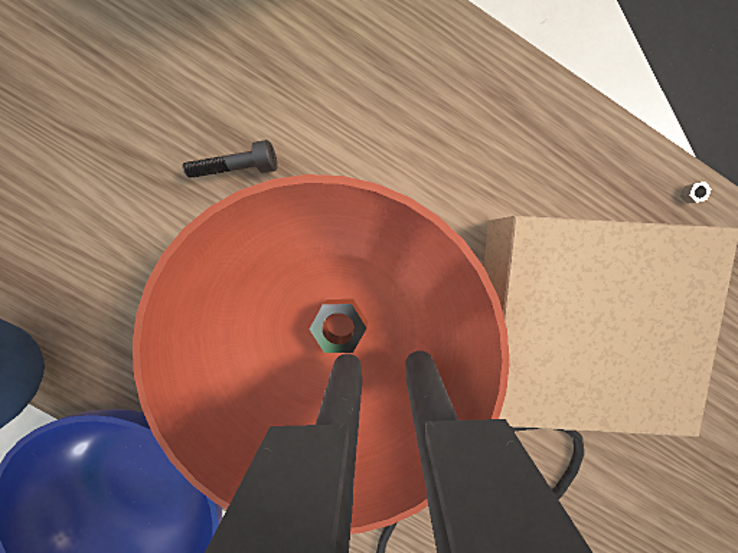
nearest to cam (pixel (695,519)|the box at (608,321)) = the box at (608,321)
pixel (68,385) z-depth = 6.9 inches
the bolt at (235,162) range from camera = 5.8 inches
depth reading for the nut at (330,337) = 6.2 inches
